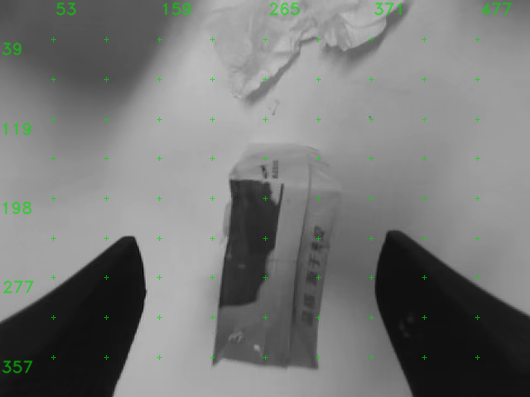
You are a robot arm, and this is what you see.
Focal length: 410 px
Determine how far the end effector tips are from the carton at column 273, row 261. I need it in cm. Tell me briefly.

The gap from the gripper tips to the carton at column 273, row 261 is around 1.4cm.

